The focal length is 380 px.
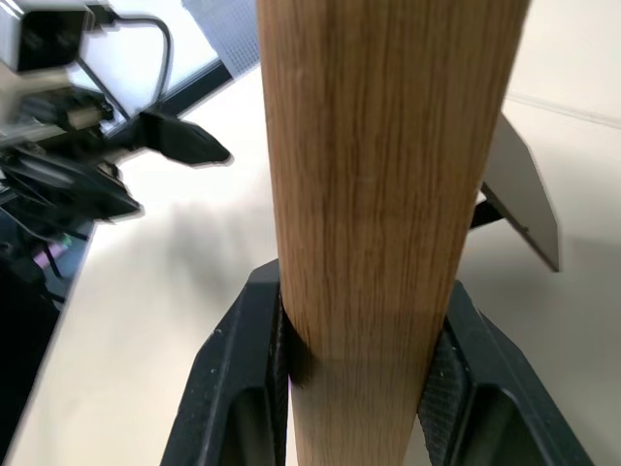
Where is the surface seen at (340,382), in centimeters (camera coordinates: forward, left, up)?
(7.1, -0.6, -2.8)

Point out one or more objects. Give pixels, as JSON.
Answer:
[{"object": "grey fold-out stand", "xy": [518, 195]}]

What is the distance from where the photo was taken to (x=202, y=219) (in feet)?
1.069

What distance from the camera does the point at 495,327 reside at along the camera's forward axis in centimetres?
6.7

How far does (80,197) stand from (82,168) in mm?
13

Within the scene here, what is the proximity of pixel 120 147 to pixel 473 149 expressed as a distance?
237mm

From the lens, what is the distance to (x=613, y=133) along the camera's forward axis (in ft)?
0.596

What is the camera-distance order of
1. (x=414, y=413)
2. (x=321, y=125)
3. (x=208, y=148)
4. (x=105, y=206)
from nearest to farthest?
(x=321, y=125), (x=414, y=413), (x=105, y=206), (x=208, y=148)

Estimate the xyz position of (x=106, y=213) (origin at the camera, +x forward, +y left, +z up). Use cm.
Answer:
(16.9, 8.8, 0.9)

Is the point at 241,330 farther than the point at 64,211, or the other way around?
the point at 64,211

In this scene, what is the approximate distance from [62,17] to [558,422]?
244mm

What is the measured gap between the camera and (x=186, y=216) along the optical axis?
1.119 ft

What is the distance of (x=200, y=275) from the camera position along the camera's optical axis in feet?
0.878

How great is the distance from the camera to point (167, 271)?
0.293m

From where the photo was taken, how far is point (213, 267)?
0.267 meters

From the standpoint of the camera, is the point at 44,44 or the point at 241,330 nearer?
the point at 241,330

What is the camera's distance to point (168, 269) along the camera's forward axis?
29.4cm
